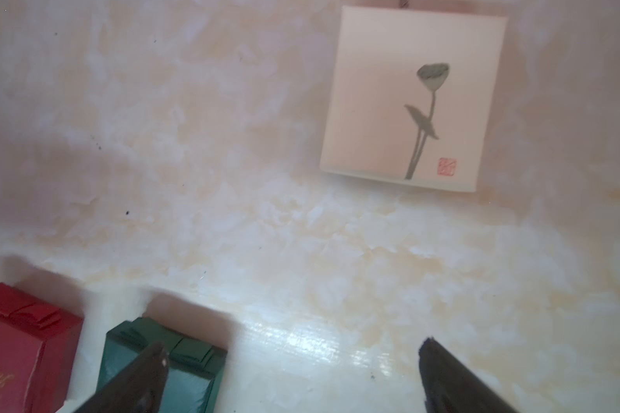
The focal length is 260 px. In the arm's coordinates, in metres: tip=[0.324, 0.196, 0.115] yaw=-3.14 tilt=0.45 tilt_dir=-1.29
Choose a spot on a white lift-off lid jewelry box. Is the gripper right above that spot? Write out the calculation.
White lift-off lid jewelry box: pixel (411, 99)
Where the gripper would land: (310, 276)
Gap right in the picture ≈ 0.059 m
Gap up in the picture ≈ 0.109 m
Picture right, in the arm's axes = (cos(yaw), sin(yaw)) = (cos(-3.14), sin(-3.14)) = (-1.000, -0.002)
Picture up, in the arm's axes = (-sin(yaw), cos(yaw)) = (0.002, -1.000)
Move = gap right × picture right + gap up × picture up = 0.059 × (-1.000, -0.002) + 0.109 × (0.002, -1.000) = (-0.059, -0.109) m
Goal = tip + move = (0.324, 0.196) + (-0.059, -0.109) = (0.265, 0.087) m
Length of the move = √((-0.059)² + (-0.109)²) = 0.124 m
Lined up (within 0.02 m)? 0.124 ≥ 0.02, so no
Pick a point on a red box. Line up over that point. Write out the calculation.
Red box: pixel (6, 358)
Where the gripper would land: (310, 276)
Gap right in the picture ≈ -0.222 m
Gap up in the picture ≈ -0.059 m
Picture right, in the arm's axes = (cos(yaw), sin(yaw)) = (cos(-3.14), sin(-3.14)) = (-1.000, -0.002)
Picture up, in the arm's axes = (-sin(yaw), cos(yaw)) = (0.002, -1.000)
Move = gap right × picture right + gap up × picture up = -0.222 × (-1.000, -0.002) + (-0.059) × (0.002, -1.000) = (0.222, 0.059) m
Goal = tip + move = (0.324, 0.196) + (0.222, 0.059) = (0.546, 0.255) m
Length of the move = √(0.222² + 0.059²) = 0.230 m
Already lined up (within 0.02 m)? 0.230 ≥ 0.02, so no
